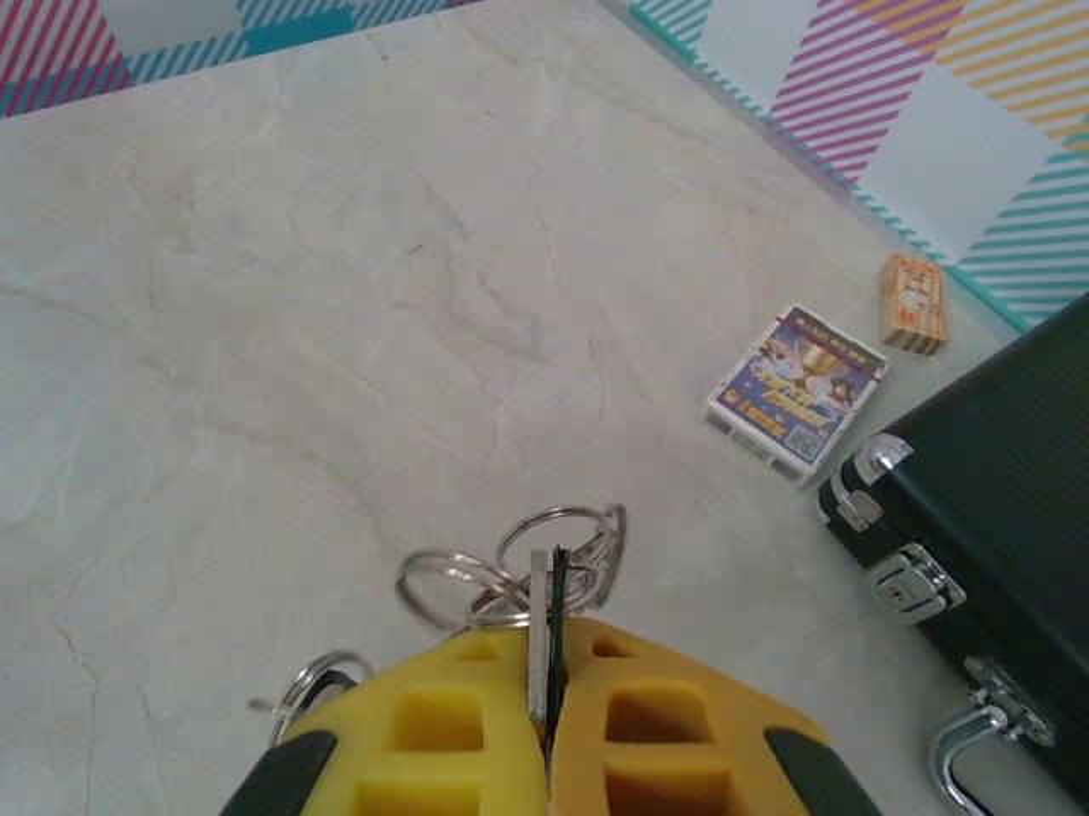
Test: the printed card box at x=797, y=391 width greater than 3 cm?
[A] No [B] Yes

B

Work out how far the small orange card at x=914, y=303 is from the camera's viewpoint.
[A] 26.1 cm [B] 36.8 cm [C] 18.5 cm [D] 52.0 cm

B

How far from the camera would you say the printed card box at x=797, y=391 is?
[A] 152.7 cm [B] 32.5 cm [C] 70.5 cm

B

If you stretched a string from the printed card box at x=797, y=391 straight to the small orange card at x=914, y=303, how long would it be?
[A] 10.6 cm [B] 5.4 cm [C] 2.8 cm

A

